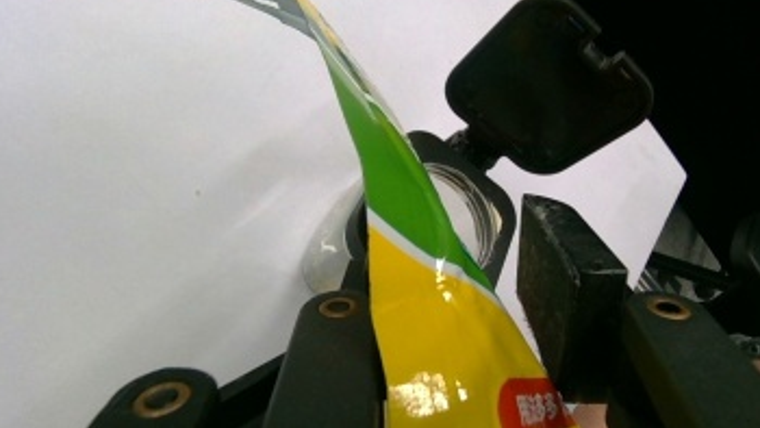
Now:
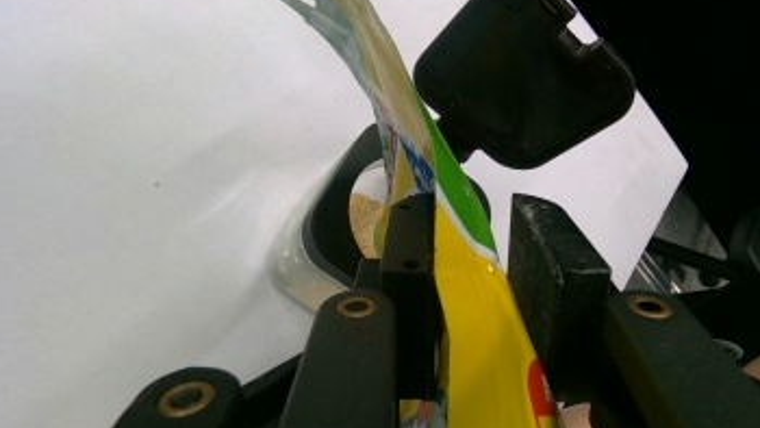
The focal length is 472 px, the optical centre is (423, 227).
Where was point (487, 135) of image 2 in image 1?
[512, 143]
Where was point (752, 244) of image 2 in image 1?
[752, 247]
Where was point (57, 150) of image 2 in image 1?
[107, 161]
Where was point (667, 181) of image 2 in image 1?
[668, 190]
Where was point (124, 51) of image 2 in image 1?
[167, 68]
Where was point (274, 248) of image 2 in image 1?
[308, 254]
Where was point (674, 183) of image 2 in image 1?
[674, 192]
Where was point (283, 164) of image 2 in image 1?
[313, 174]
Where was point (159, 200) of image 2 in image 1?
[200, 208]
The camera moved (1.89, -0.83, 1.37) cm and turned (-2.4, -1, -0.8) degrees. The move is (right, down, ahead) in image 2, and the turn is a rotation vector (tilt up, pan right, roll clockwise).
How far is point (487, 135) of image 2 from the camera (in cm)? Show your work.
Match in image 1: (512, 143)
Lens distortion: small
Without the rotation = (512, 143) rotated by (2.4, 1, 0.8) degrees = (523, 123)
Shift in x = 523 - 487 = 36 px
Pixels from centre = 523 - 423 = 100 px
Depth = (focal length × move right - pixels from centre × move ahead) / shift = (472 × 1.89 - 100 × 1.37) / 36 = (892.08 - 137) / 36 = 755.08 / 36 = 21.0 cm
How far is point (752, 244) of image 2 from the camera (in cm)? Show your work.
Match in image 1: (752, 247)
Lens distortion: small
Without the rotation = (752, 247) rotated by (2.4, 1, 0.8) degrees = (764, 232)
Shift in x = 764 - 752 = 12 px
Pixels from centre = 764 - 423 = 341 px
Depth = (focal length × move right - pixels from centre × move ahead) / shift = (472 × 1.89 - 341 × 1.37) / 12 = (892.08 - 467.17) / 12 = 424.91 / 12 = 35.4 cm
